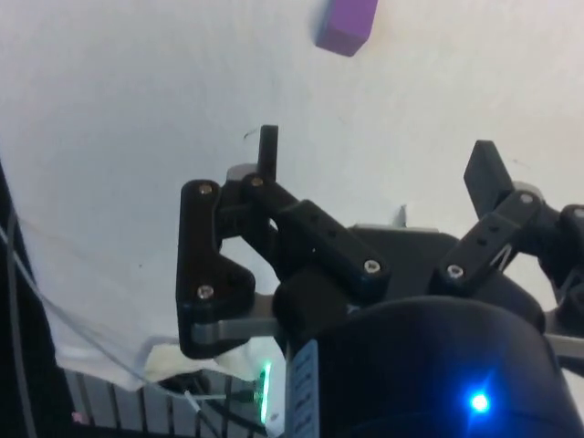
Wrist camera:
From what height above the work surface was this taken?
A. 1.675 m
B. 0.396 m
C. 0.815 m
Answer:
B
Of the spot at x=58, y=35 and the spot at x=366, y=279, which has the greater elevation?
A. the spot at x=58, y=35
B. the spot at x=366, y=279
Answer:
B
